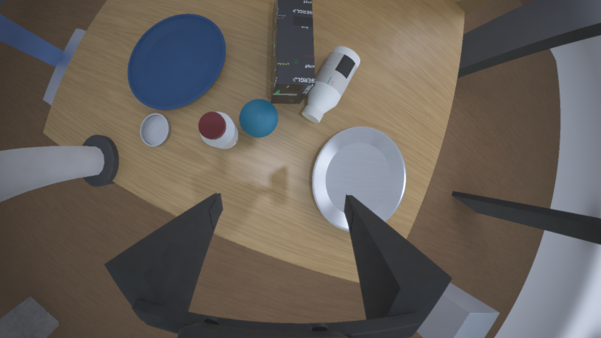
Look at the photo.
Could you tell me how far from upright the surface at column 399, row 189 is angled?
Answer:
61 deg
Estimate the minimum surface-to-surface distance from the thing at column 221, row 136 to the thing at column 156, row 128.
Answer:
7 cm
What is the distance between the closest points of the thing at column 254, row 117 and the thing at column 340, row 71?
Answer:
4 cm
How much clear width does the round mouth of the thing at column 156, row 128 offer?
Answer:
5 cm
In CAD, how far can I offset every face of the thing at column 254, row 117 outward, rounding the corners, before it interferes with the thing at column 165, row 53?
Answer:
7 cm
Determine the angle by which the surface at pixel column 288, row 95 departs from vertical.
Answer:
0 deg
